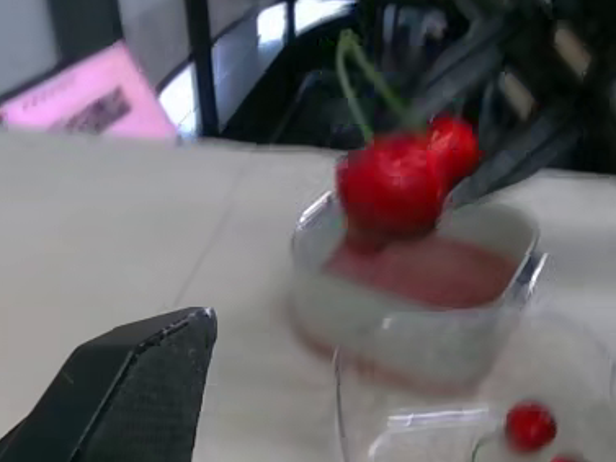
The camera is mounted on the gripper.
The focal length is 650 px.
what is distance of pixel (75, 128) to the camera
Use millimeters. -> 1024 mm
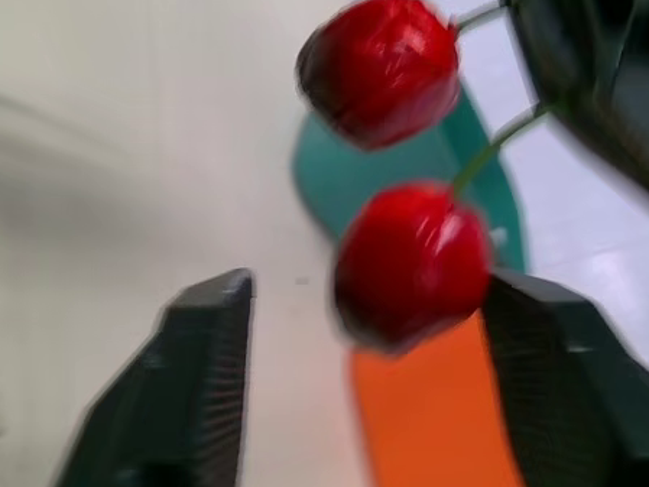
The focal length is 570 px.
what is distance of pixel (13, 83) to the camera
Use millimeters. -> 298 mm
